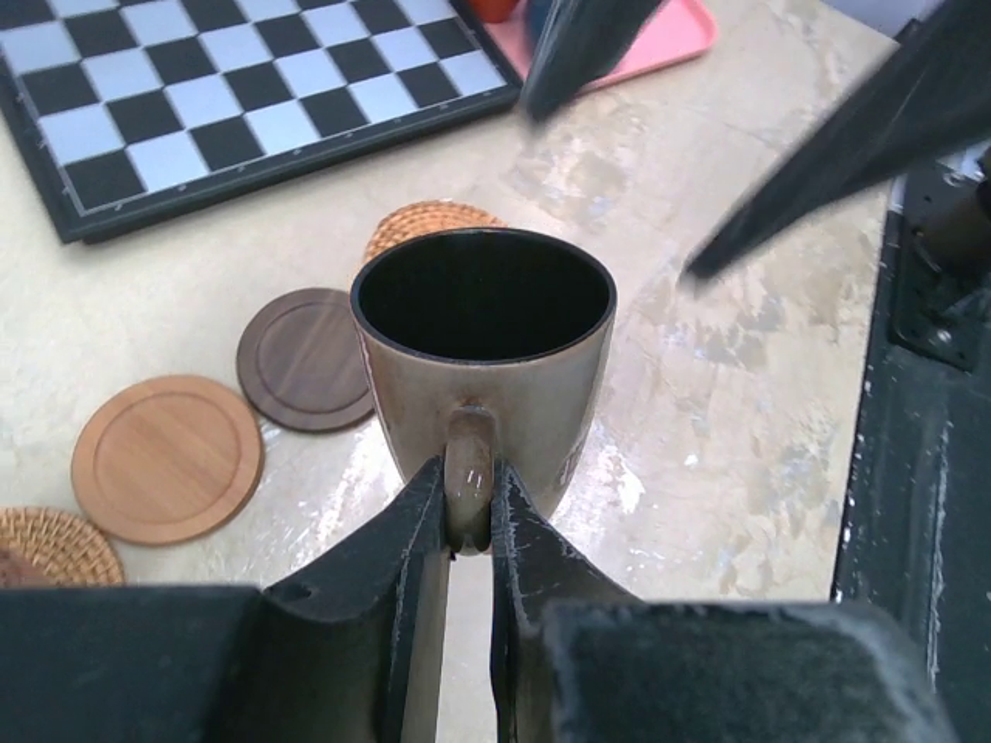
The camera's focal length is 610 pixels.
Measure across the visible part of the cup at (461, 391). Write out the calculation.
True span ≈ 5.8 cm
Opposite edges: (378, 412), (606, 355)
Apparent span = √((606 - 378)² + (412 - 355)²) = 235 px
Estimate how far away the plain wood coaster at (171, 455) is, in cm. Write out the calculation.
True span ≈ 8.8 cm
Opposite edges: (140, 382), (192, 538)
Apparent span = √((192 - 140)² + (538 - 382)²) = 164 px
Distance from the camera = focal length × true span / apparent span = 610 × 8.8 / 164 = 32.7 cm
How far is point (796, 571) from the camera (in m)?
0.367
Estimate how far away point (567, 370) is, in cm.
13.6
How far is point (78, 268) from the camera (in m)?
0.341
